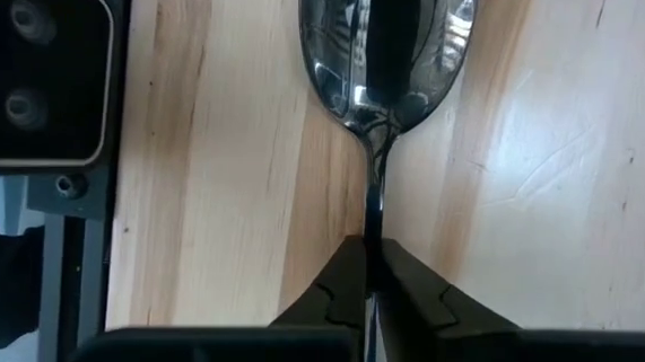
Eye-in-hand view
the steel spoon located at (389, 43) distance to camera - 9.3 centimetres.
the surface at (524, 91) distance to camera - 9.8 centimetres.
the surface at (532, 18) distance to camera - 9.6 centimetres.
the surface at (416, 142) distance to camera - 10.1 centimetres.
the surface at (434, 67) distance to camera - 9.4 centimetres.
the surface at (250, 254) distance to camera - 10.8 centimetres.
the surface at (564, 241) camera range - 10.1 centimetres.
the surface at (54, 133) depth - 8.8 centimetres.
